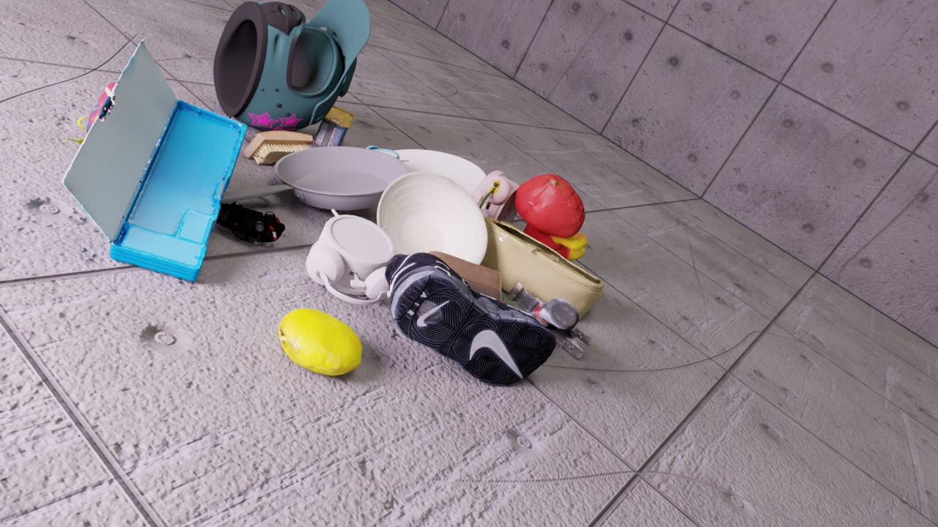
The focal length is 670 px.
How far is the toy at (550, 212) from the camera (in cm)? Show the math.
Endpoints: (559, 176), (559, 254)
Real size ≈ 14.0 cm
Apparent size = 254 − 176 = 78 px
Distance from the camera = focal length × real size / apparent size = 670 × 14.0 / 78 = 120.3 cm
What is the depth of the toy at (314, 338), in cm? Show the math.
Endpoints: (278, 326), (360, 361)
Real size ≈ 9.5 cm
Apparent size = √((360 − 278)² + (361 − 326)²) = 89 px
Distance from the camera = focal length × real size / apparent size = 670 × 9.5 / 89 = 71.5 cm
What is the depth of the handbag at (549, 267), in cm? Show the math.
Endpoints: (485, 222), (602, 292)
Real size ≈ 22.8 cm
Apparent size = √((602 − 485)² + (292 − 222)²) = 136 px
Distance from the camera = focal length × real size / apparent size = 670 × 22.8 / 136 = 112.3 cm
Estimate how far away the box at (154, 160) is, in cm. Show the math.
Endpoints: (140, 42), (193, 280)
Real size ≈ 27.3 cm
Apparent size = √((193 − 140)² + (280 − 42)²) = 244 px
Distance from the camera = focal length × real size / apparent size = 670 × 27.3 / 244 = 75.0 cm
